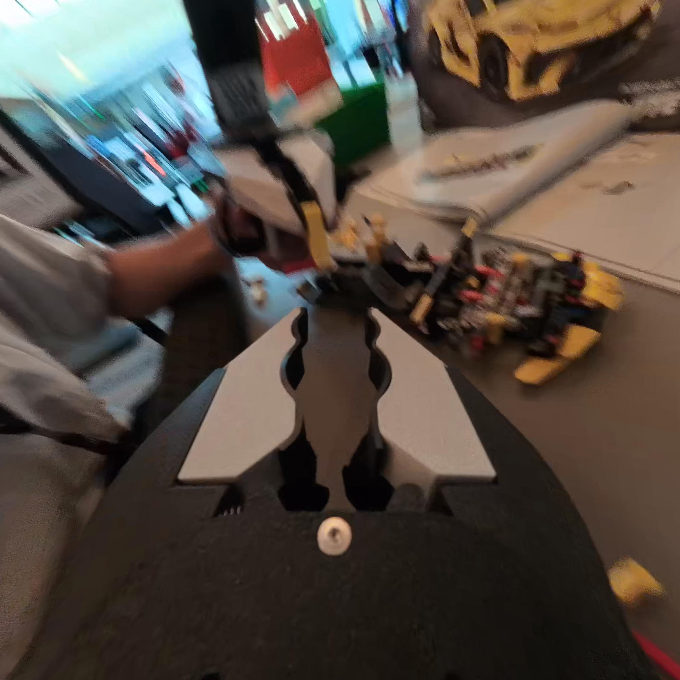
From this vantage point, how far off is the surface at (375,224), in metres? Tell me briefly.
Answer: From the lens, the surface at (375,224) is about 0.367m away.
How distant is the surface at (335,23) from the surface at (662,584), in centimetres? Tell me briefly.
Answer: Taking depth into account, the surface at (662,584) and the surface at (335,23) are 644.4cm apart.
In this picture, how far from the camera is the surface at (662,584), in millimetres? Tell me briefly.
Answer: The z-distance from the camera to the surface at (662,584) is 110mm.
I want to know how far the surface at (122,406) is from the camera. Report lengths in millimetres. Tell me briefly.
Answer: The surface at (122,406) sits 398mm from the camera.
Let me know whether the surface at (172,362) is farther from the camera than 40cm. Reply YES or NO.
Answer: NO.
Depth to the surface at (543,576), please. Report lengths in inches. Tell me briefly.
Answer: The estimated depth of the surface at (543,576) from the camera is 1.9in.
